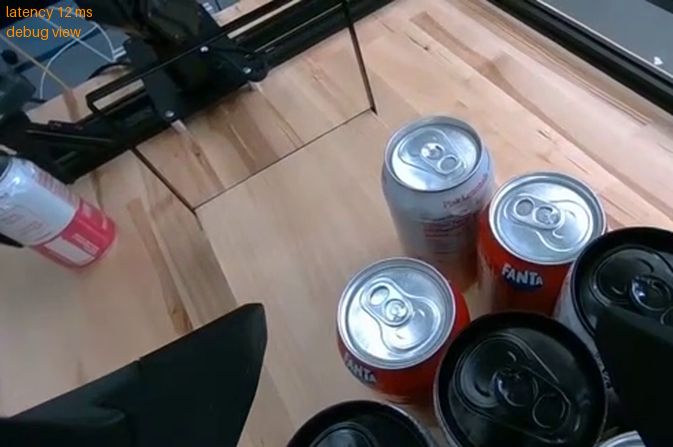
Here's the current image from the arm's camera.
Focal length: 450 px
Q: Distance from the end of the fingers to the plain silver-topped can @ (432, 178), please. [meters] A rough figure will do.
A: 0.14
